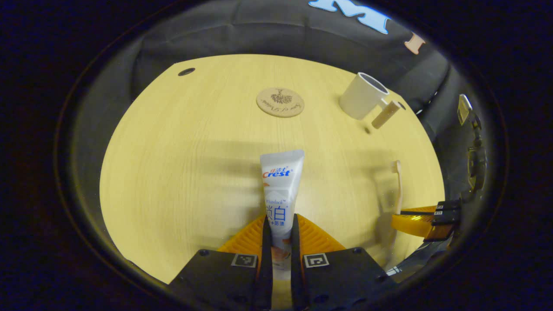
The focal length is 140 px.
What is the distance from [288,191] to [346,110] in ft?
0.941

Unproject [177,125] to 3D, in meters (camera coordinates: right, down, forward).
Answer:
(-0.187, -0.065, 0.209)

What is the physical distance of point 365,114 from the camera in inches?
10.61

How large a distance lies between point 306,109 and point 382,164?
0.713 feet

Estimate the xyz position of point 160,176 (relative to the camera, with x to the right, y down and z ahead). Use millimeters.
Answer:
(-184, 36, 162)

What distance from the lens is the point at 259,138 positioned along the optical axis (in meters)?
0.223

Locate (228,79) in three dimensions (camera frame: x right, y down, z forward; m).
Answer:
(-0.121, -0.218, 0.289)

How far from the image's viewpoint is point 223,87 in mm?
273

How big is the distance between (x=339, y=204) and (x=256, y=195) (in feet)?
0.422

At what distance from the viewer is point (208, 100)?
249mm

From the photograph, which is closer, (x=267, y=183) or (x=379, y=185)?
(x=267, y=183)

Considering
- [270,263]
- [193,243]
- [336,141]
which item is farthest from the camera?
[336,141]

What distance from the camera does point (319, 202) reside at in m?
0.186

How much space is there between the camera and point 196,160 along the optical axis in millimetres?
186

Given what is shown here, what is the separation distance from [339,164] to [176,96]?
0.399 m

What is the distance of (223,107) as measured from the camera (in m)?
0.244

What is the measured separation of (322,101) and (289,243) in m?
0.324

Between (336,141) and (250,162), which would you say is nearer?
(250,162)

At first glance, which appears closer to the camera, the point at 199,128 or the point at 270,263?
the point at 270,263

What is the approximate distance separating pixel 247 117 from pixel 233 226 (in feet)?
0.666

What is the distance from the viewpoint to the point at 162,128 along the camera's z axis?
0.202 meters

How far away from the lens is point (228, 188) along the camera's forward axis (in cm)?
17.5

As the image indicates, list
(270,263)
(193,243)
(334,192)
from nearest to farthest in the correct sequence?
(270,263) → (193,243) → (334,192)
